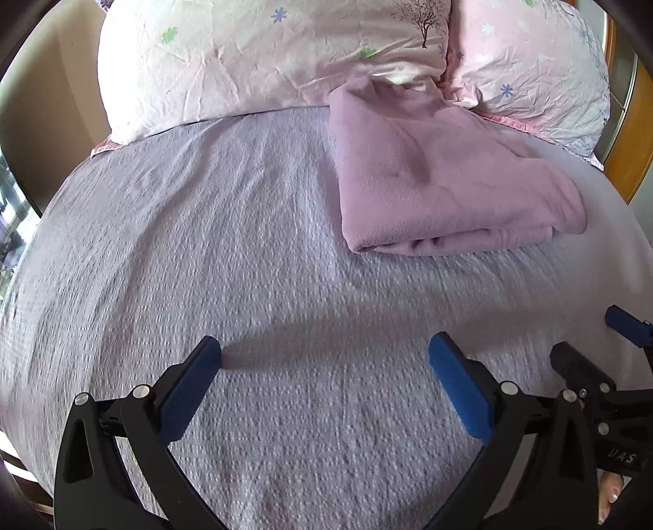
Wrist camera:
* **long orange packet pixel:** no long orange packet in this image
* **the bed at (229, 244) vs the surface at (427, 319) nearer camera:** the surface at (427, 319)
* **farther item, the surface at (389, 296) vs the pillows at (261, 61):** the pillows at (261, 61)
* **the surface at (457, 259) vs the surface at (302, 212) nearer:** the surface at (457, 259)
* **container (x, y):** not in view
